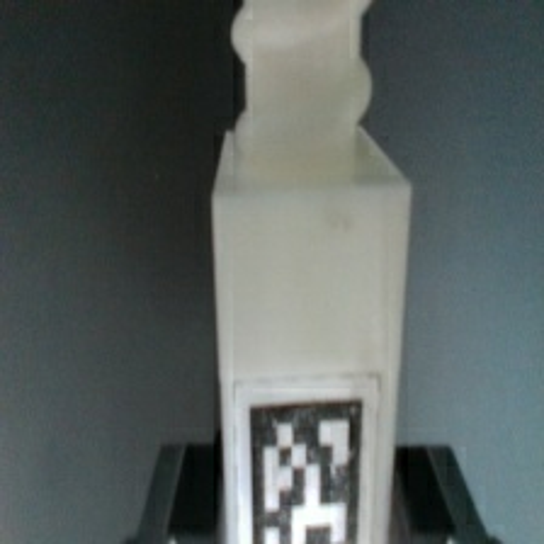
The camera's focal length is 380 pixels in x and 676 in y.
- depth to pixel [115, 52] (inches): 4.5
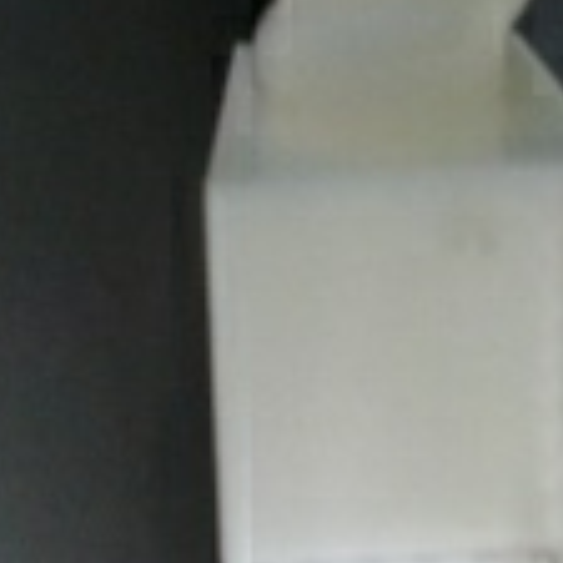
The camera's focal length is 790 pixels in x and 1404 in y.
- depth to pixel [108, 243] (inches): 3.8
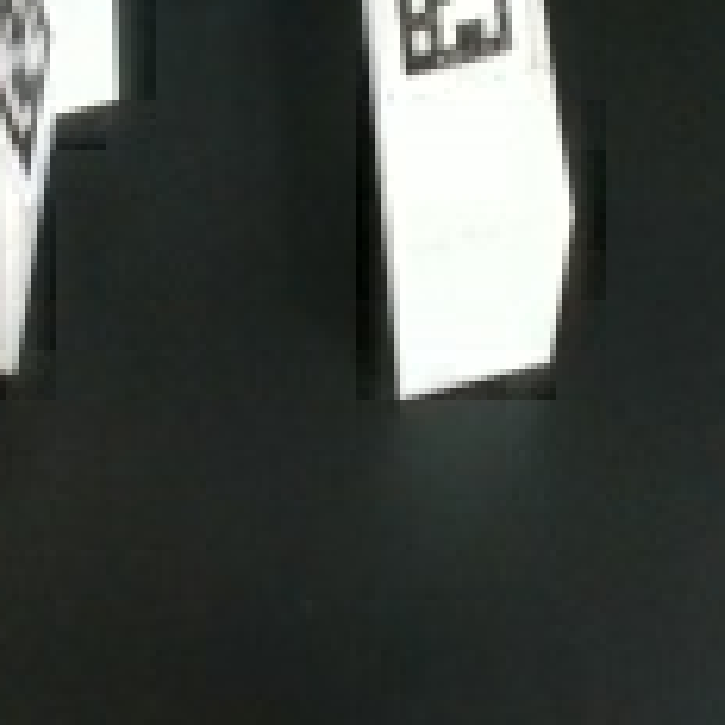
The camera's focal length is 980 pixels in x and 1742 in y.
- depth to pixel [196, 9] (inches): 8.5
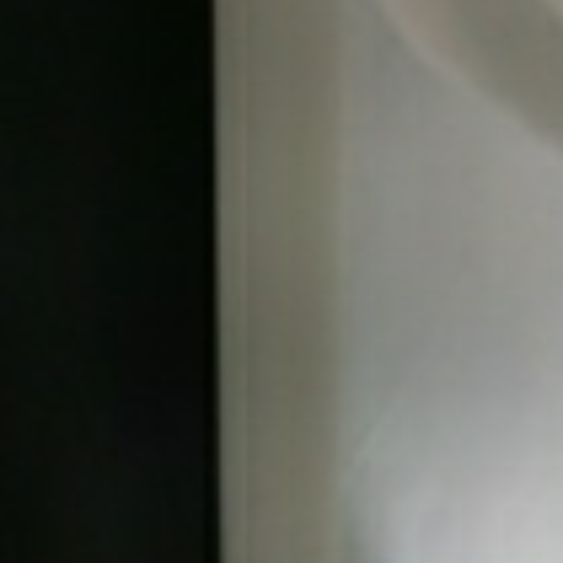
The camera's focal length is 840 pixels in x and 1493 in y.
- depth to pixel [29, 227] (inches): 3.8
